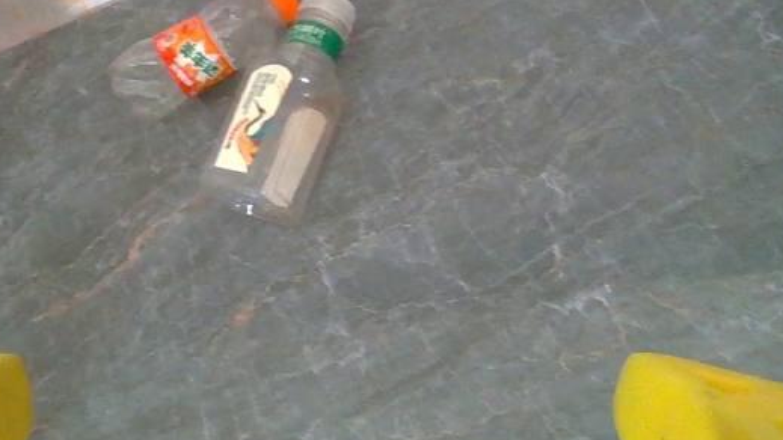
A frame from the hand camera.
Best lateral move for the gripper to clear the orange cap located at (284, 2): right.
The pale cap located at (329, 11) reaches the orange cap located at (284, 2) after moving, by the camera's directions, 1 inch left, 1 inch up and 2 inches forward.
